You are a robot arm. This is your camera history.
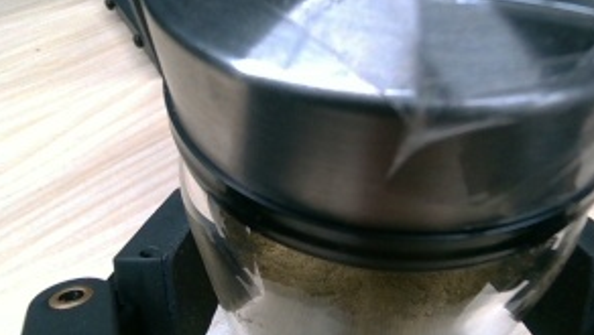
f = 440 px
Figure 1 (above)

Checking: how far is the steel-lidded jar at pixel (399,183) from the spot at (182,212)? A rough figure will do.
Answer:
5 cm
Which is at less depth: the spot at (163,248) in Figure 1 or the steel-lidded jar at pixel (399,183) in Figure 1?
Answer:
the steel-lidded jar at pixel (399,183) in Figure 1
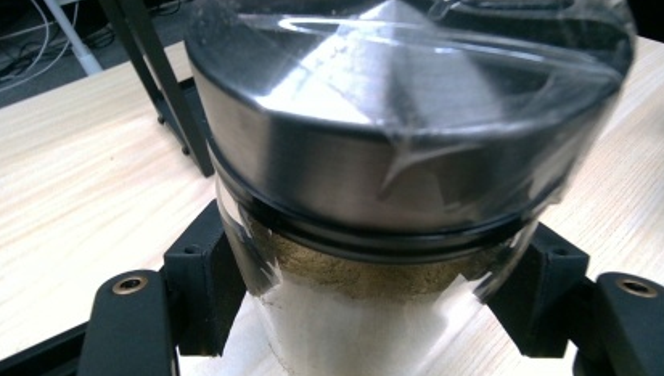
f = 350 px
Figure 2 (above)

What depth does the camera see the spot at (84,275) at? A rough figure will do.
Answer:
22 cm
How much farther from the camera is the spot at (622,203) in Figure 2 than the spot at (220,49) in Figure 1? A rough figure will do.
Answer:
19 cm
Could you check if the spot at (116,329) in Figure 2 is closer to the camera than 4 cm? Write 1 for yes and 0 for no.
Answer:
0
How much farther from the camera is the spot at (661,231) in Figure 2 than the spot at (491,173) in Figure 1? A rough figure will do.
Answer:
18 cm
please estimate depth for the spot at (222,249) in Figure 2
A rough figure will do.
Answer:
8 cm
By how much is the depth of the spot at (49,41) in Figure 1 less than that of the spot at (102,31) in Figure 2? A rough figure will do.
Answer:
154 cm
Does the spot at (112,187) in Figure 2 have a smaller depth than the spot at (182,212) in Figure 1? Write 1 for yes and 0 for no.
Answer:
0
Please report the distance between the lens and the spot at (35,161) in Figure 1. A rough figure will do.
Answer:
22 cm
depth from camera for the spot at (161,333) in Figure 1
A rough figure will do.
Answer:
7 cm
